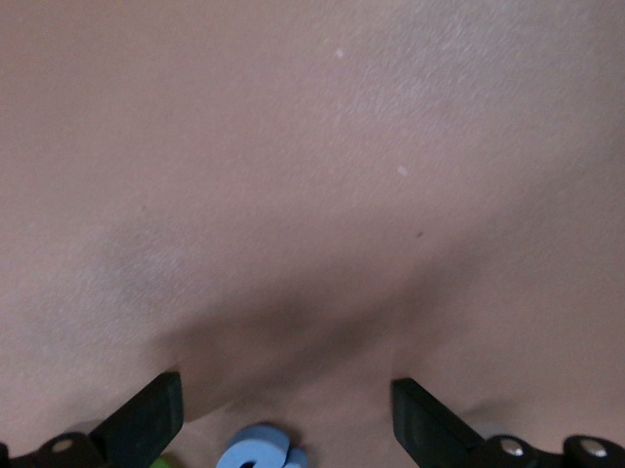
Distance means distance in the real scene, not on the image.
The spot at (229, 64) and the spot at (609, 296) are 5.7 inches apart.
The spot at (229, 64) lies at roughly 4.8 inches from the camera.
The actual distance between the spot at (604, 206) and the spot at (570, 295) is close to 1.2 inches.
